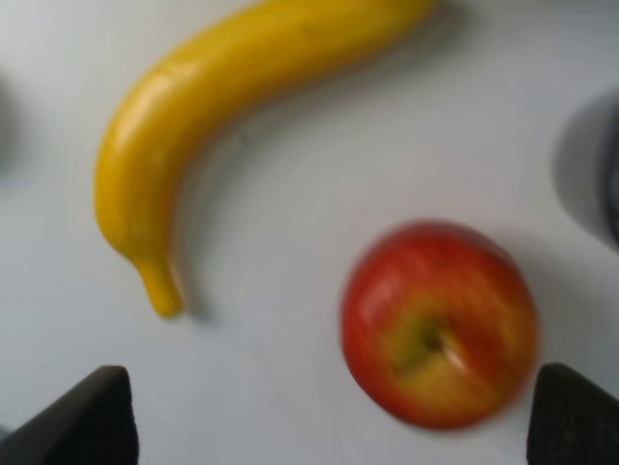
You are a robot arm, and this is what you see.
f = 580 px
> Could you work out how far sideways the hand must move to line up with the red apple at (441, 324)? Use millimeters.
45 millimeters right
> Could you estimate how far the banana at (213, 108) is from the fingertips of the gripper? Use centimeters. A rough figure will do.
18 centimeters
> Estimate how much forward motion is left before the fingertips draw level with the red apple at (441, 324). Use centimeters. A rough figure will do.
9 centimeters
